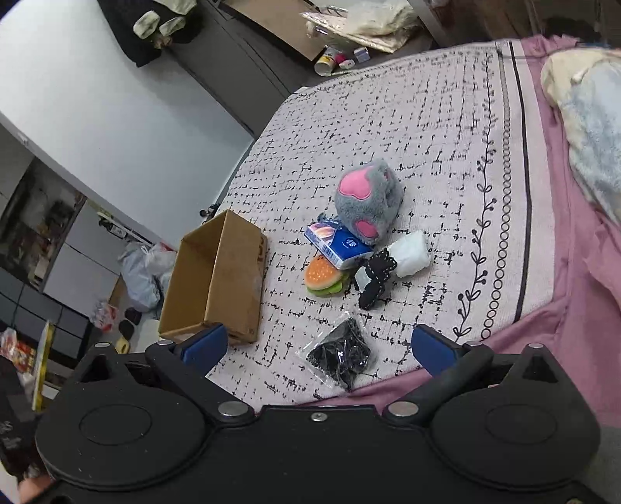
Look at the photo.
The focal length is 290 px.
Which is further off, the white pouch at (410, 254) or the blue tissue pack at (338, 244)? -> It would be the blue tissue pack.
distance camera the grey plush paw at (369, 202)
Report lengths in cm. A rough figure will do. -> 32 cm, roughly.
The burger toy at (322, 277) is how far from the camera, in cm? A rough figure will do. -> Maybe 35 cm.
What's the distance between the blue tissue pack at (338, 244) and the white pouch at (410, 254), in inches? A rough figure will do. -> Close to 3 in.
